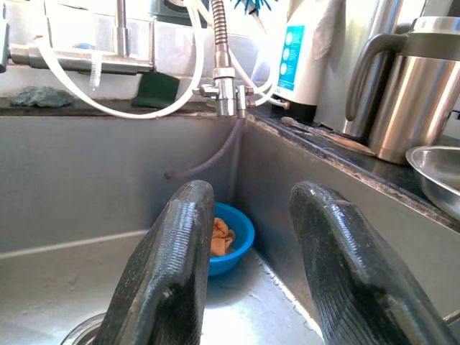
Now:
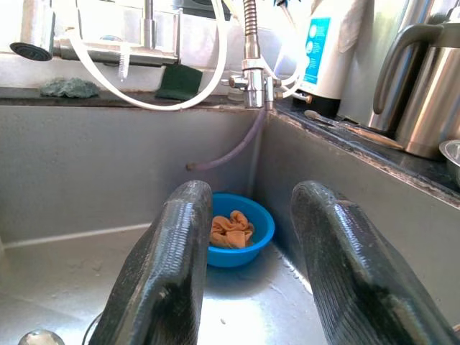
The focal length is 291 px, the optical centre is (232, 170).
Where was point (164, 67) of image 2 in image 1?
[140, 75]
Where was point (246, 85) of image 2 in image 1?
[217, 94]
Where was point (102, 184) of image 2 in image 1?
[77, 194]
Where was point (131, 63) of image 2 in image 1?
[103, 71]
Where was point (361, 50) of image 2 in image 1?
[334, 57]
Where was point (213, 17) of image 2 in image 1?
[190, 25]
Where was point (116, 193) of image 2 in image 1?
[92, 203]
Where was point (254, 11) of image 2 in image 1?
[223, 21]
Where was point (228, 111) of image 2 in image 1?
[206, 118]
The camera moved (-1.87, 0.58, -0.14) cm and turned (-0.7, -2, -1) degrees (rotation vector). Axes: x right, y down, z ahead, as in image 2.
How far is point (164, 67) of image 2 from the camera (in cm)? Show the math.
Match in image 1: (140, 75)
Lens distortion: small
Without the rotation = (140, 75) rotated by (0.7, 2, 1) degrees = (152, 71)
Shift in x = 152 - 164 = -12 px
Pixels from centre = 152 - 232 = -80 px
Depth = (focal length · move right - pixels from centre · move ahead) / shift = (291 · (-1.87) - (-80) · (-0.14)) / (-12) = (-544.17 - 11.2) / (-12) = -555.37 / (-12) = 46.3 cm
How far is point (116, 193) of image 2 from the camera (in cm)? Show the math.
Match in image 1: (92, 203)
Lens distortion: small
Without the rotation = (92, 203) rotated by (0.7, 2, 1) degrees = (104, 197)
Shift in x = 104 - 116 = -12 px
Pixels from centre = 104 - 232 = -128 px
Depth = (focal length · move right - pixels from centre · move ahead) / shift = (291 · (-1.87) - (-128) · (-0.14)) / (-12) = (-544.17 - 17.92) / (-12) = -562.09 / (-12) = 46.8 cm
